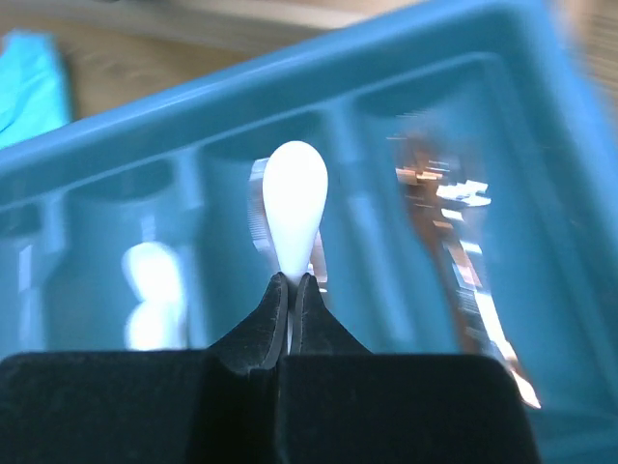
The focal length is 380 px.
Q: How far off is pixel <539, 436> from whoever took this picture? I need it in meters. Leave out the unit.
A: 0.222
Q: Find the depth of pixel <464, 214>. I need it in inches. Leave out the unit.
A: 11.0
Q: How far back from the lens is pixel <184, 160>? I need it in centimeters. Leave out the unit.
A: 29.2
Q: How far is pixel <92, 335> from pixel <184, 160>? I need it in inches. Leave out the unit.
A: 6.2
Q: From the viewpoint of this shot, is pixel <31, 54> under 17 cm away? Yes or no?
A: No.
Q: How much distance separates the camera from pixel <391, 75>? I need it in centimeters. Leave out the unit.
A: 27.1
